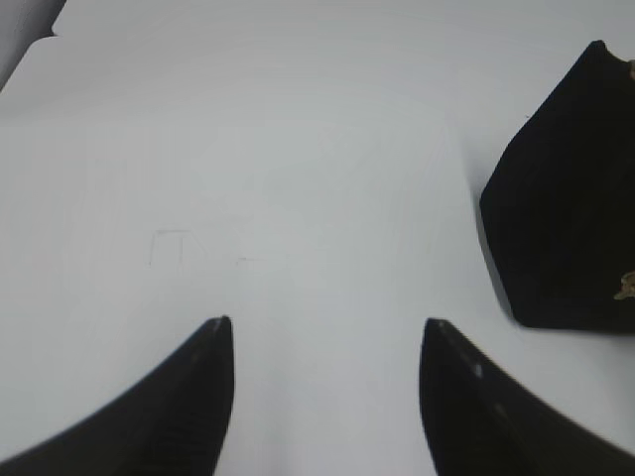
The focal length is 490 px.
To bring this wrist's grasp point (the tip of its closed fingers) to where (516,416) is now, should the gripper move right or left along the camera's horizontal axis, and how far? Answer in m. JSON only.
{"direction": "right", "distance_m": 0.029}

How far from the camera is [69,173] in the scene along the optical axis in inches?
20.74

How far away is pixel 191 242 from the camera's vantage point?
0.469 m

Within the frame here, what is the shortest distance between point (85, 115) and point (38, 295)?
0.861 ft

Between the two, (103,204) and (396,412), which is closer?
(396,412)

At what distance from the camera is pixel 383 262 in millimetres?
460

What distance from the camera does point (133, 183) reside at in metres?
0.520

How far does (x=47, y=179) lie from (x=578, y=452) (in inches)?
22.06

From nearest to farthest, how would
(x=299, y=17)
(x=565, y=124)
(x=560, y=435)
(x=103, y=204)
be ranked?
(x=560, y=435), (x=565, y=124), (x=103, y=204), (x=299, y=17)

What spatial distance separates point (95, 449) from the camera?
66mm

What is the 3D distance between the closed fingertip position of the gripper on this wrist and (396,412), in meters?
0.273

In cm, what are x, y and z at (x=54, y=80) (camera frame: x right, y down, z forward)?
(-34.8, -18.8, 64.4)

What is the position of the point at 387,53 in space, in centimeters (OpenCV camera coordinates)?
(10.0, -25.3, 72.3)

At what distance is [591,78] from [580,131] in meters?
0.035

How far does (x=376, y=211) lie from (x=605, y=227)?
21.5 centimetres

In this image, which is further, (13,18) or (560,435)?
(13,18)

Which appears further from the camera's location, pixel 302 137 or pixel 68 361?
pixel 302 137

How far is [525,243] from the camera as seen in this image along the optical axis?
0.396 metres

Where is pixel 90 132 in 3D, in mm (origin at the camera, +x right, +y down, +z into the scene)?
(-268, -108, 575)

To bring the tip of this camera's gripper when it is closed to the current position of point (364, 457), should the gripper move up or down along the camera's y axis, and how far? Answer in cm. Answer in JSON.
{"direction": "down", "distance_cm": 13.1}

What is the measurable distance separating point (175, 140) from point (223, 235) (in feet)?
0.534

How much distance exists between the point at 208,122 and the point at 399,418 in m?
0.407

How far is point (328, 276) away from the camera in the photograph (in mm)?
447

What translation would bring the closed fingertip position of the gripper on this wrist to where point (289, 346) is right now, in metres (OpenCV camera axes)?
(-0.027, 0.068, 0.278)

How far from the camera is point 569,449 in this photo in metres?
0.069

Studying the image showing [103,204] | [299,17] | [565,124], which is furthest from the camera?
[299,17]

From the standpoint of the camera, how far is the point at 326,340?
40.3cm
